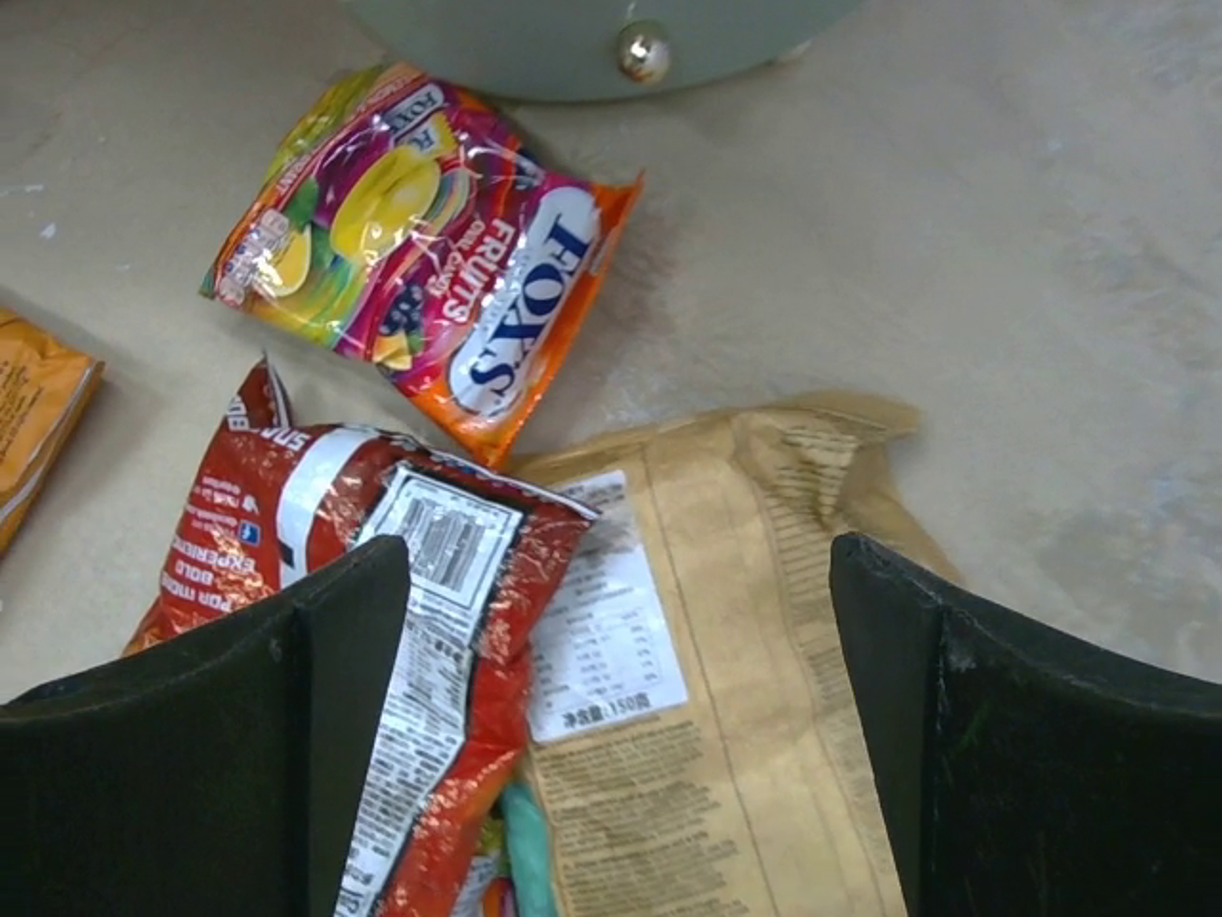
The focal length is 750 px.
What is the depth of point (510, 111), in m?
0.35
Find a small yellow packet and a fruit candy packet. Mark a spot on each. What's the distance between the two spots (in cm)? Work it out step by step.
Small yellow packet: at (48, 381), depth ≈ 29.8 cm
Fruit candy packet: at (405, 237), depth ≈ 29.7 cm
Offset across the image ≈ 15.5 cm
Depth offset = 29.8 - 29.7 = 0.1 cm
Distance = √(offset across the image² + depth offset²) = √(15.5² + 0.1²) = 15.5 cm
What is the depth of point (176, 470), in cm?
32.0
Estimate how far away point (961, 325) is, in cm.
34.3
